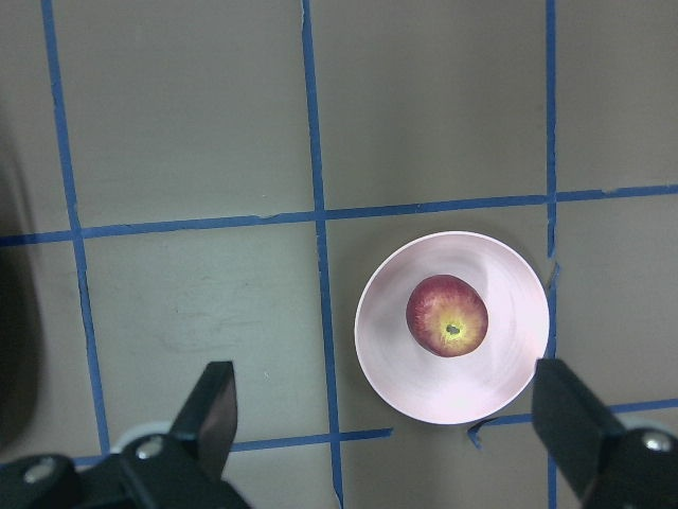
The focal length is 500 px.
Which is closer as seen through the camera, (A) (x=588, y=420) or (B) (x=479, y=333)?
(A) (x=588, y=420)

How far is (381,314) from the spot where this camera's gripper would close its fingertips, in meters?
0.346

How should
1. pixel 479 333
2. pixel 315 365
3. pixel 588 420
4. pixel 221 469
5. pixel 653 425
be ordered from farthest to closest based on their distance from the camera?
pixel 653 425, pixel 315 365, pixel 479 333, pixel 221 469, pixel 588 420

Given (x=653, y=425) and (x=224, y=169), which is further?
(x=653, y=425)

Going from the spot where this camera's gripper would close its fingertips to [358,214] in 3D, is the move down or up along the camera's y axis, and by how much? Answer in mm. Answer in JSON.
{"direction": "up", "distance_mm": 77}

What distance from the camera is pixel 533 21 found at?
0.483 meters

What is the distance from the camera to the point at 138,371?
0.501 meters

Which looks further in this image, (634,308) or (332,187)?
(634,308)

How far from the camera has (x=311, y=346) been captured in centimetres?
51.1

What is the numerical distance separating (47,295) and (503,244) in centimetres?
44.9

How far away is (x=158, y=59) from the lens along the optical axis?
46.3cm

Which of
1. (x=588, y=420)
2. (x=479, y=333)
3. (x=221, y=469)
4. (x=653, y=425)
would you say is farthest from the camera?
(x=653, y=425)

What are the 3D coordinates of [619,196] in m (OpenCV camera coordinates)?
(0.281, -0.058, 0.512)

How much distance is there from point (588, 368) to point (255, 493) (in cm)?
38.2

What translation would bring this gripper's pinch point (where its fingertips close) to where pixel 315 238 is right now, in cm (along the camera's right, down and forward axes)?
(-4.4, -5.3, 33.7)

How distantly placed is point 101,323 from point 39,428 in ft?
0.421

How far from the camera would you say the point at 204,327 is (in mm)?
500

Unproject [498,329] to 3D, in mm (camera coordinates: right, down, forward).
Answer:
(157, 80, 516)

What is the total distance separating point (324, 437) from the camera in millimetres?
525

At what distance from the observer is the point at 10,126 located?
46.2cm

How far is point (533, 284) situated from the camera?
1.616 feet

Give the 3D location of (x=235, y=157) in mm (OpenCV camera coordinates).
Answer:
(-108, -92, 480)

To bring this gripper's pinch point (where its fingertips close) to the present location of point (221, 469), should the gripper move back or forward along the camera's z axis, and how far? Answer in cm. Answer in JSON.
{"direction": "back", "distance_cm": 2.9}

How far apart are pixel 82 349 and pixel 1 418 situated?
11.0 centimetres

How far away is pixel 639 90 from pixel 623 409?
1.116 ft

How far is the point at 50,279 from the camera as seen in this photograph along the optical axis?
483mm

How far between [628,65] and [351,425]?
0.465 metres
